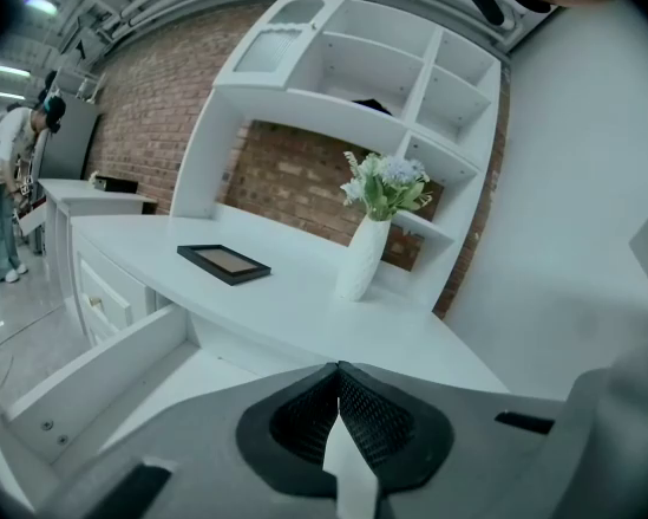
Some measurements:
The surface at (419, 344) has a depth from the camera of 27.0 cm.
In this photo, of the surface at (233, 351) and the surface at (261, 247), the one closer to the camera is the surface at (233, 351).
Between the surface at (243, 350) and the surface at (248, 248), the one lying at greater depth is the surface at (248, 248).
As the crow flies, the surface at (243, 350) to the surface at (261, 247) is 36.0 cm.
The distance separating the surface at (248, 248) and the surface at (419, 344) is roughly 47.4 cm.
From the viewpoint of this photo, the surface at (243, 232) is 70.2 cm away.
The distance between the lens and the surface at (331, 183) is 76.3 cm.
